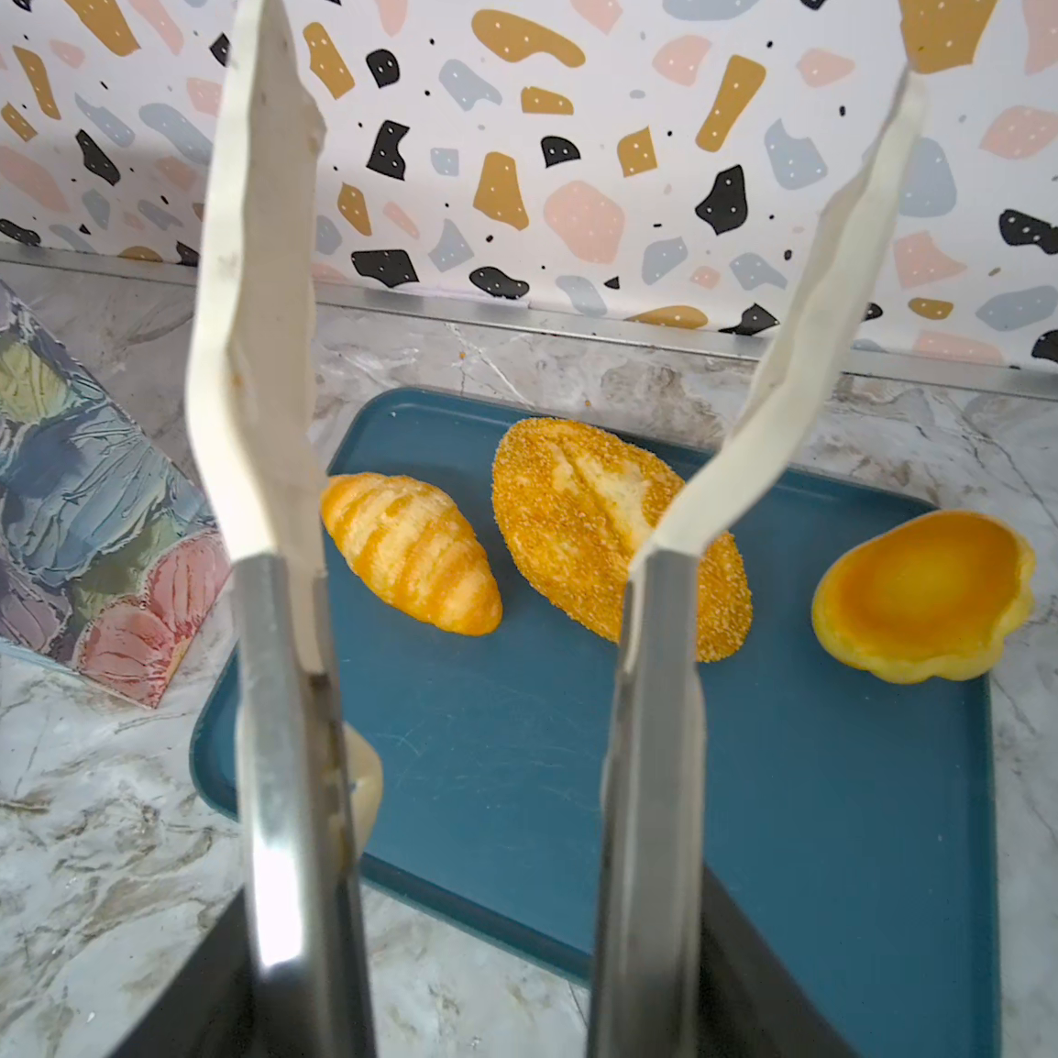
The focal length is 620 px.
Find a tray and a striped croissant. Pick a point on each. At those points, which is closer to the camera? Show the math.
Tray: pixel (852, 803), depth ≈ 28.8 cm
Striped croissant: pixel (399, 528), depth ≈ 33.3 cm
Compare the depths: 28.8 < 33.3
Closer: tray
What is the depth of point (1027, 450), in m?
0.371
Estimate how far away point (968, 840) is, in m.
0.276
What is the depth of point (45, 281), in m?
0.572
